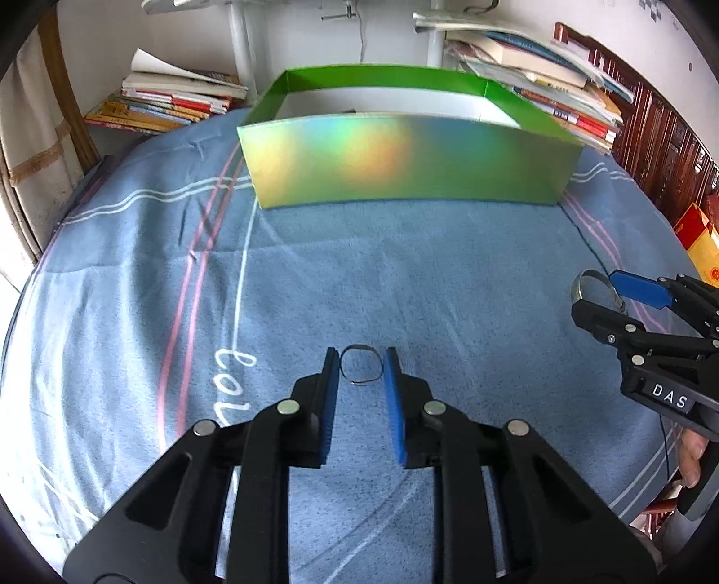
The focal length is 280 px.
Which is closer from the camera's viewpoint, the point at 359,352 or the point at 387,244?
the point at 359,352

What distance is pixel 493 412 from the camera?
0.387 ft

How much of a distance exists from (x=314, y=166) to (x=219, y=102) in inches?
12.63

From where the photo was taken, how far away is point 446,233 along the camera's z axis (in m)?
0.189

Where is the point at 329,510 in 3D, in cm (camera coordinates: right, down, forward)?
(-1.3, 10.1, 9.3)

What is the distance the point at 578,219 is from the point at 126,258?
422 mm

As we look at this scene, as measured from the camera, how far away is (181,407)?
0.117 m

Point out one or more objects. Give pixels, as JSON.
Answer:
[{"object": "small ring", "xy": [361, 371]}]

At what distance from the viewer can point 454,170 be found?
0.184m

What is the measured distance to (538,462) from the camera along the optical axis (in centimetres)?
5.1

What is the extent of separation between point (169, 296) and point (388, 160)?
0.585ft

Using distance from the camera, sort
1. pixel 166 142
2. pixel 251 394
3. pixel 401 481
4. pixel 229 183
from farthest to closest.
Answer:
pixel 166 142 → pixel 229 183 → pixel 251 394 → pixel 401 481

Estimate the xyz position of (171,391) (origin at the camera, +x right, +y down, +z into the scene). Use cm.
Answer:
(-10.6, 6.0, 12.1)

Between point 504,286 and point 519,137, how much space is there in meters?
0.111

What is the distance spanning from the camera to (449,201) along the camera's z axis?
0.210 m

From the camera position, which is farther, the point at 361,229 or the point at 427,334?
the point at 361,229

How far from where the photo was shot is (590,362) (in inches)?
4.99

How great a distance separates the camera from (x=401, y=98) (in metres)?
0.296
